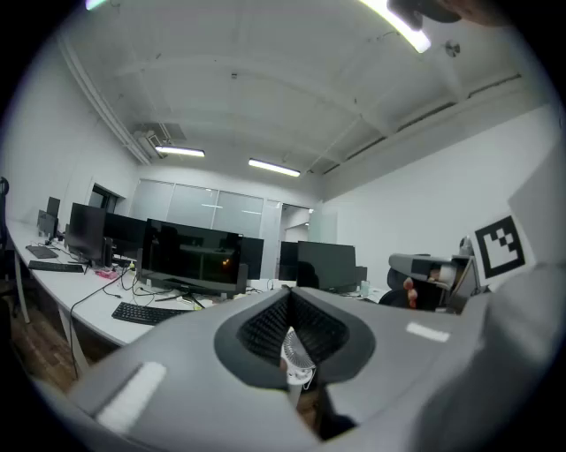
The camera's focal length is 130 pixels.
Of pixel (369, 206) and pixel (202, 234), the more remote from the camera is pixel (369, 206).
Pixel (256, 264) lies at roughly 4 feet from the camera.
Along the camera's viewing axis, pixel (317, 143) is 9 feet out.
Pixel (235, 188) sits 10 feet from the camera.
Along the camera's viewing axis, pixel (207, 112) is 6 feet out.
